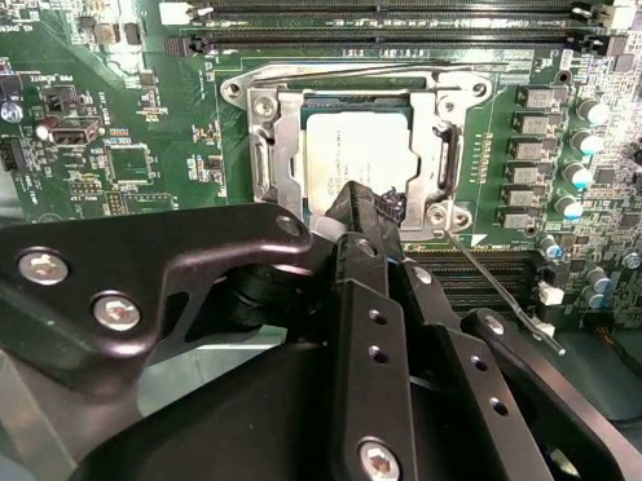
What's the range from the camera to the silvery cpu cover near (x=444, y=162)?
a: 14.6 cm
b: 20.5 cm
b
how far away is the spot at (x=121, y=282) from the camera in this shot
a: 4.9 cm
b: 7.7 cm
b
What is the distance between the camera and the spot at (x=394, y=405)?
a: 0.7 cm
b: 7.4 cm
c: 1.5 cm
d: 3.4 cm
b
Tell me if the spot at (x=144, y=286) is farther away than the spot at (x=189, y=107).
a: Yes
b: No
b
